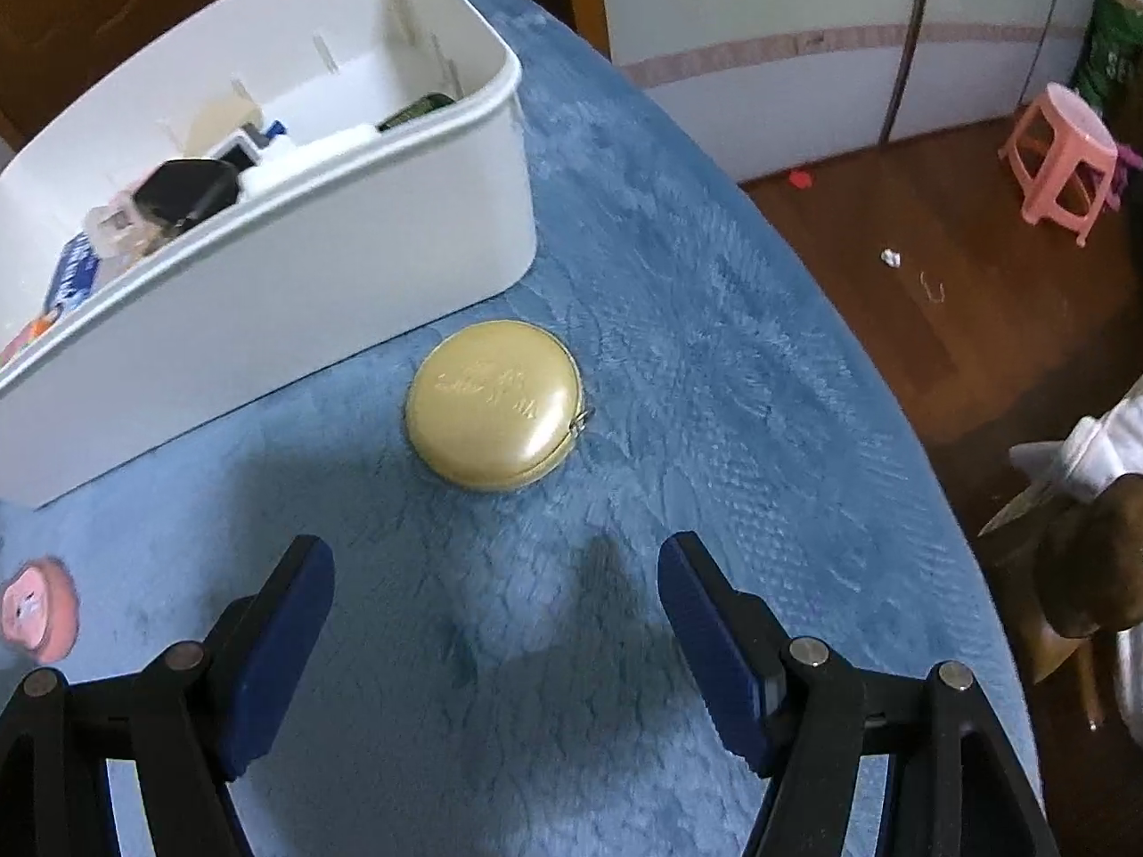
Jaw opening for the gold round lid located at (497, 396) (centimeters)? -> 5.3 cm or so.
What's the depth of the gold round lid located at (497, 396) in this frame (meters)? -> It's 0.157 m away.
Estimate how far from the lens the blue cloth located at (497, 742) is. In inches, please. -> It's roughly 5.1 in from the lens.
